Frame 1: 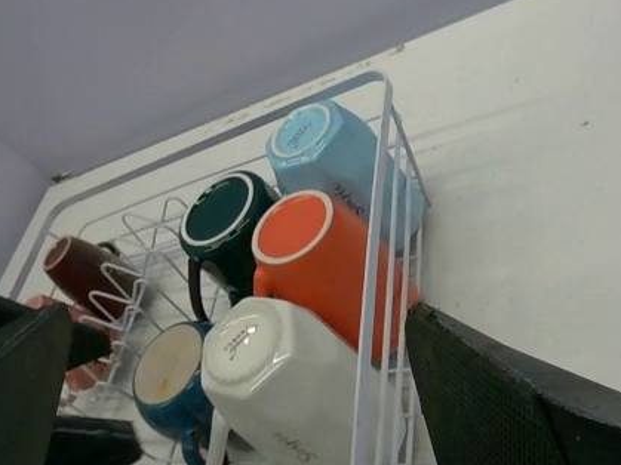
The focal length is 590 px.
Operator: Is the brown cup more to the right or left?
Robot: Left
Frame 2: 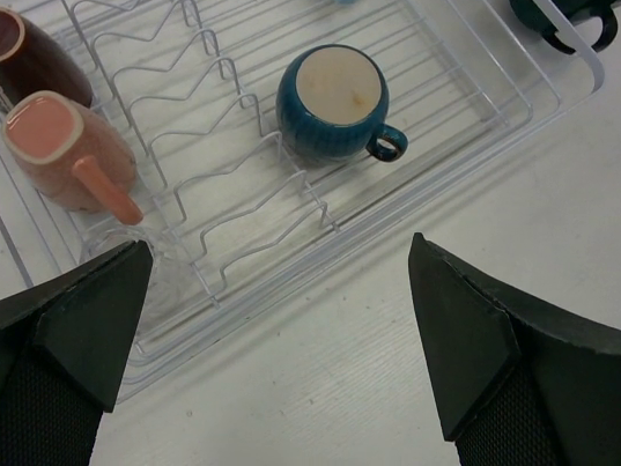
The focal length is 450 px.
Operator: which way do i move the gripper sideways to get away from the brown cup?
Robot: Right
